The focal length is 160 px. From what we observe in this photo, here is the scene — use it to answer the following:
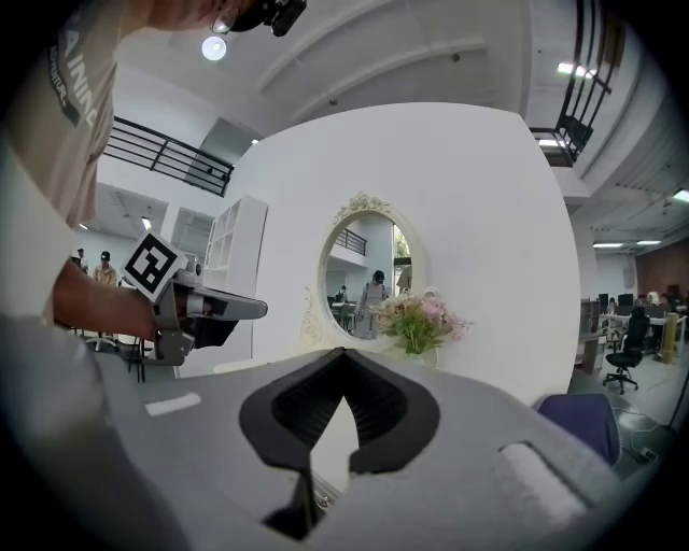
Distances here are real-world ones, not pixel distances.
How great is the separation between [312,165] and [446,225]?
1.005 meters

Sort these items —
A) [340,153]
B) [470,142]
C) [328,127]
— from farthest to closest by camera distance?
[328,127] → [340,153] → [470,142]

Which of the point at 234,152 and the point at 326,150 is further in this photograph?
the point at 234,152

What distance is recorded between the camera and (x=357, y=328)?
688 mm

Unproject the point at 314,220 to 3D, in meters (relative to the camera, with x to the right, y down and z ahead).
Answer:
(-0.168, -0.304, 0.929)

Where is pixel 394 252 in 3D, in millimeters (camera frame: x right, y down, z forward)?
(205, -78, 638)

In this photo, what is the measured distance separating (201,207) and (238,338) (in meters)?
3.252

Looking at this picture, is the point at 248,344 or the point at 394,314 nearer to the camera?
the point at 394,314

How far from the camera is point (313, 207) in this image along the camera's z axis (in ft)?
3.135

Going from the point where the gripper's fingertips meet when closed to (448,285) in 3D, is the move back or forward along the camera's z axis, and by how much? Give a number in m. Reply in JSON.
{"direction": "forward", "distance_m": 0.387}

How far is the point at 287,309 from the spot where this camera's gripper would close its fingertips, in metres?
0.937

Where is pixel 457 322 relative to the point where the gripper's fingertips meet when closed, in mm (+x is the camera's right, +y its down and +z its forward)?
(308, 81, 267)

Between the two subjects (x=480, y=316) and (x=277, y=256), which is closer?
(x=480, y=316)

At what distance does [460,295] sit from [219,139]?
19.607ft

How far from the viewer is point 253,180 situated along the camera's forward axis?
183.4cm

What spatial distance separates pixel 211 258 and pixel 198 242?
298.8 cm

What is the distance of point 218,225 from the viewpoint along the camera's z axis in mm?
1594

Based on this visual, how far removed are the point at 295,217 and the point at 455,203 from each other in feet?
3.039

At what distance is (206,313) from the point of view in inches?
6.30

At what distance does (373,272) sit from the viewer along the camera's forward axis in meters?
0.691

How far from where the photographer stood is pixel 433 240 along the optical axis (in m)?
0.541

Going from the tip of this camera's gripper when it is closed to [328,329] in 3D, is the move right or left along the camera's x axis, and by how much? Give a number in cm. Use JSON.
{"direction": "left", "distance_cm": 6.0}

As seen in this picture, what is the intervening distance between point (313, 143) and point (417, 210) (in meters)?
1.101

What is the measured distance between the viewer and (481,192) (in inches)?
18.02

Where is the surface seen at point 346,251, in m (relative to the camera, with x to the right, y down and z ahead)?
(0.013, -0.099, 0.787)

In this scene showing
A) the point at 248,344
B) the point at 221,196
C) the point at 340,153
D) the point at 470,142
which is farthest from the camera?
the point at 221,196

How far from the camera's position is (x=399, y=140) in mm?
671
